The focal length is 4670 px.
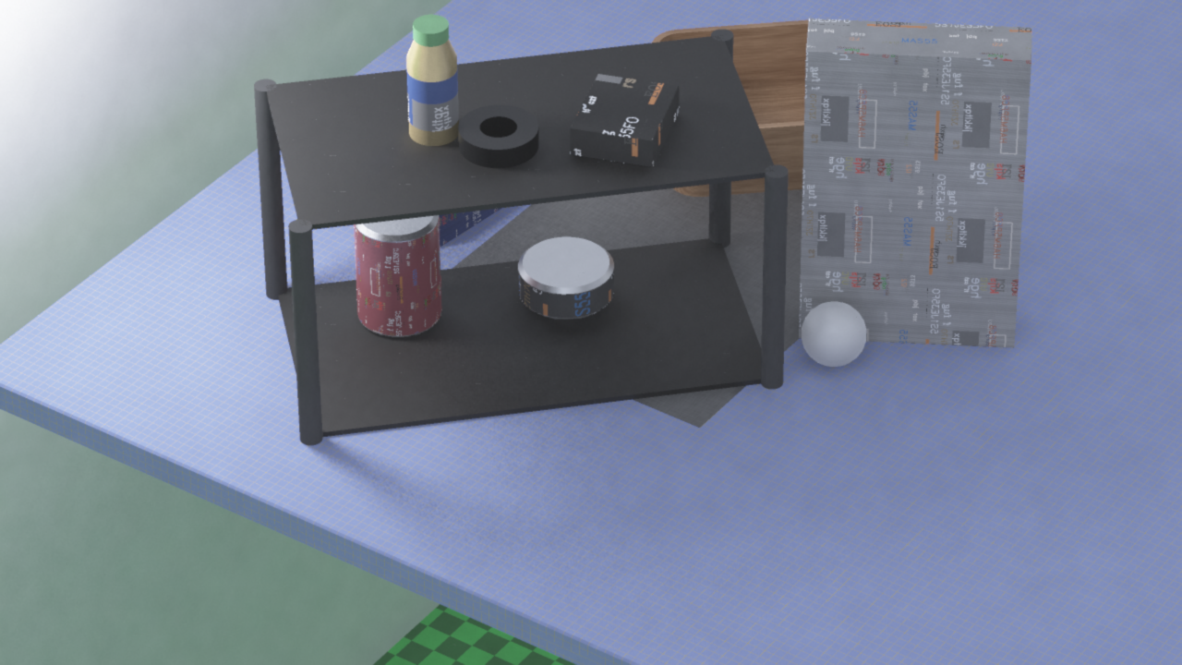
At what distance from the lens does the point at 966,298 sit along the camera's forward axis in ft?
13.32

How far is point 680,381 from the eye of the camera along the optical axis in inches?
159.11

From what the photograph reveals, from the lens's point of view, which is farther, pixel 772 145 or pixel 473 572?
pixel 772 145

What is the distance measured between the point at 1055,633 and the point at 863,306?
1.381ft

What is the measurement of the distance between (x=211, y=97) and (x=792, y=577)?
2.911 feet

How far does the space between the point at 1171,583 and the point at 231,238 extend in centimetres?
94.2

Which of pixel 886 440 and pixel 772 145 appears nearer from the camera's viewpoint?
pixel 886 440

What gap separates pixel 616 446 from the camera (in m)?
3.98

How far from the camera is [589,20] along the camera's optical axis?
4517 mm

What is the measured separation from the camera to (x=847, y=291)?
4065mm

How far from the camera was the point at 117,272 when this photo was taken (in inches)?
164.83

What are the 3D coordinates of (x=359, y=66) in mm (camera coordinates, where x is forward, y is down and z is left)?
(4616, -263, 229)

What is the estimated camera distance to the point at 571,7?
453.6 centimetres

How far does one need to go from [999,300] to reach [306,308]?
2.016 ft

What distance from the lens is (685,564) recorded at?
3.85m

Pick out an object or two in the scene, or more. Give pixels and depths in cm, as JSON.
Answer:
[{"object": "can", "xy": [398, 275], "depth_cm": 405.1}]

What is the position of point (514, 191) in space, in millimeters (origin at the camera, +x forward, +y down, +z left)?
(3895, -117, 64)
